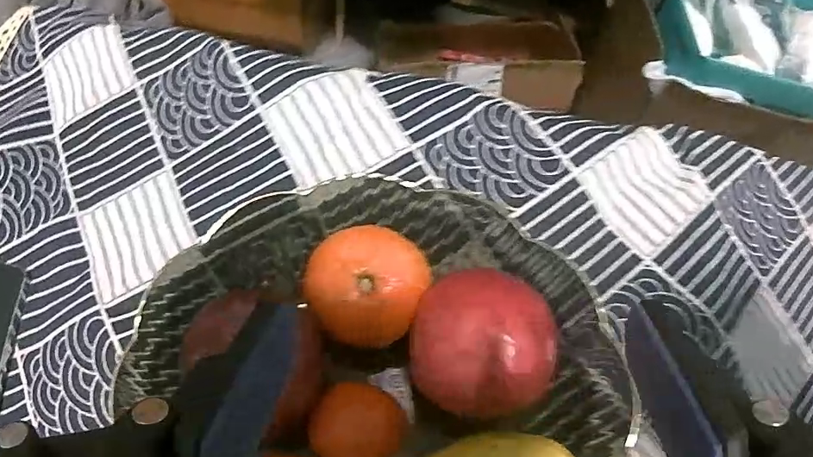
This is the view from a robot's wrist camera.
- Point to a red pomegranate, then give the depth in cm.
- [484, 341], 21 cm
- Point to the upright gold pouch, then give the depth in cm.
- I can't find the upright gold pouch in this picture.
